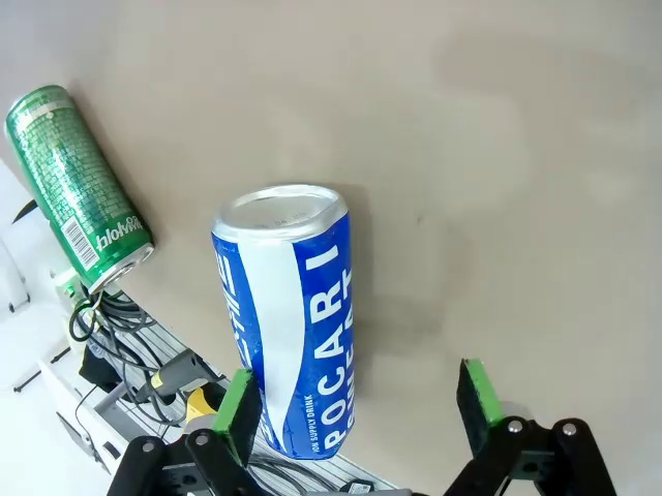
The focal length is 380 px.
the surface at (281,377)-the green can at pixel (74,186) closer to camera = surface at (281,377)
depth to the surface at (513,127) (mm) = 115
true distance the green can at pixel (74,186) to the blue can at pixel (290,320) (mm) = 166
range to the blue can at pixel (290,320) (mm) = 147
the surface at (127,71) depth value (mm) = 185
distance between the surface at (281,377) and the surface at (198,51) (mm) = 160
